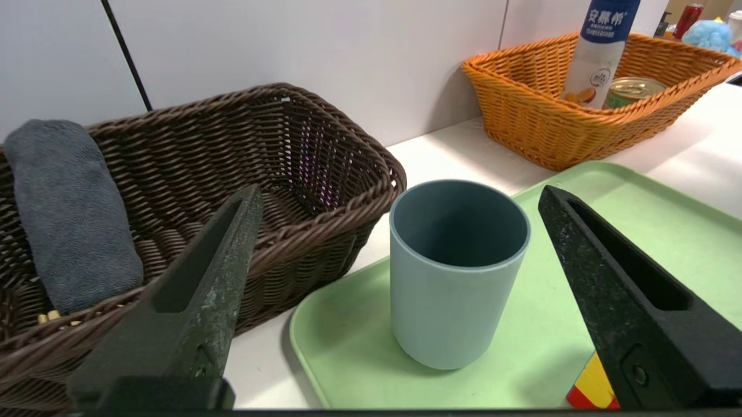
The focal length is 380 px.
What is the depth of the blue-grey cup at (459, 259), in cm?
22.7
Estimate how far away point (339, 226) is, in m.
0.206
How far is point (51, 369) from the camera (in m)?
0.164
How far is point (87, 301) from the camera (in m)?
0.225
